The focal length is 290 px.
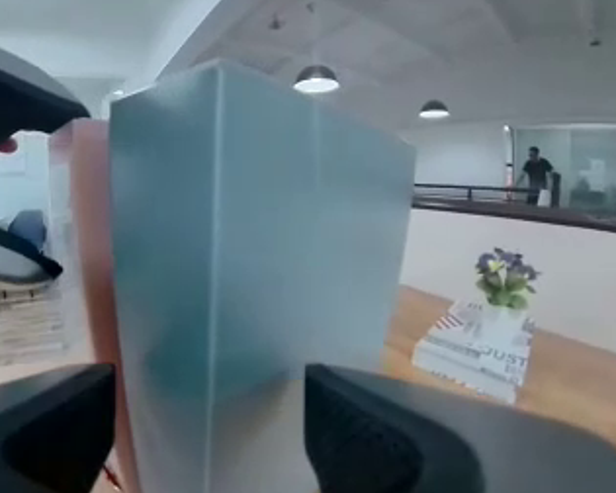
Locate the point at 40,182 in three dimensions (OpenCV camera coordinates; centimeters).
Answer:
(-278.2, -65.2, 220.0)

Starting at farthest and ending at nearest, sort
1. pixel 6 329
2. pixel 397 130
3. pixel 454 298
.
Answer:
pixel 397 130
pixel 6 329
pixel 454 298

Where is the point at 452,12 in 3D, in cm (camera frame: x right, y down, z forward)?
(221.2, -304.0, 339.1)

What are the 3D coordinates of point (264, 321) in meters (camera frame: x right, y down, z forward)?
(-0.011, 0.021, 0.080)

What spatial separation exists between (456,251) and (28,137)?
11.975 ft

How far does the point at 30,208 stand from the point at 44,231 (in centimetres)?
36.1

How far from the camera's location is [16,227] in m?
1.977

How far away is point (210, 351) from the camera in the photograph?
0.069 m

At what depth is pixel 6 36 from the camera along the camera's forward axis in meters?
1.508

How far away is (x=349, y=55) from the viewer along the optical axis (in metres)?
4.603

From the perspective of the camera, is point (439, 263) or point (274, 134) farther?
point (439, 263)

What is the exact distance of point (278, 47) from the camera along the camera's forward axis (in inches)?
154.90

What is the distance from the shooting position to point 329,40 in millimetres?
3997

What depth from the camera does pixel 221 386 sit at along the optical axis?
2.90 inches

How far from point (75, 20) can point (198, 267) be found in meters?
3.908

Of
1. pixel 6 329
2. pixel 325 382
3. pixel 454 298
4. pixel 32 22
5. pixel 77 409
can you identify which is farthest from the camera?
pixel 32 22

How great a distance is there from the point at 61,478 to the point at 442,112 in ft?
19.622

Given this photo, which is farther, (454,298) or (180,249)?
(454,298)

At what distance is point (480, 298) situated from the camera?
699mm

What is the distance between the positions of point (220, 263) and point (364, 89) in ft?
21.987

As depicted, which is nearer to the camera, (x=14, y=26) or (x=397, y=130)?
(x=14, y=26)

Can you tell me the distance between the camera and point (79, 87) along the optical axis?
8.081 ft
